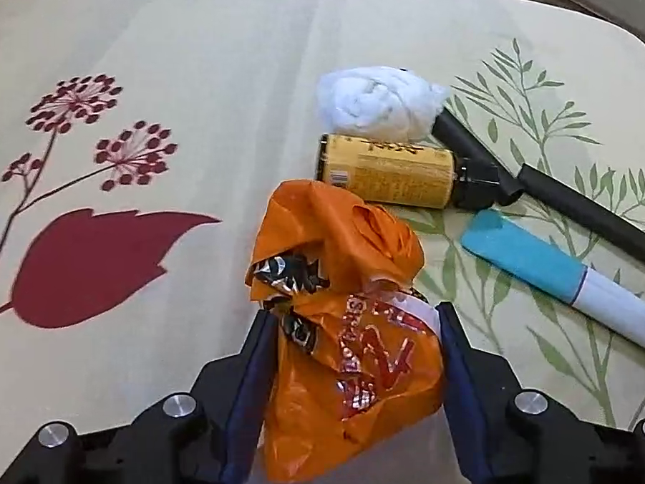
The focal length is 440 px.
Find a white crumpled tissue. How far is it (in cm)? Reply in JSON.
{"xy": [380, 104], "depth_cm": 16.3}
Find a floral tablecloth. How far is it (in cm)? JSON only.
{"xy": [133, 54], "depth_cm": 23.0}
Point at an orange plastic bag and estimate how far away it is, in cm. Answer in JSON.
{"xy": [348, 340], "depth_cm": 9.6}
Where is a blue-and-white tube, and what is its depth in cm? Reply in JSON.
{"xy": [555, 279], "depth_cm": 14.9}
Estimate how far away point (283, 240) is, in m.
0.110
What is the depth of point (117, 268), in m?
0.140
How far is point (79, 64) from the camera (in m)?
0.220
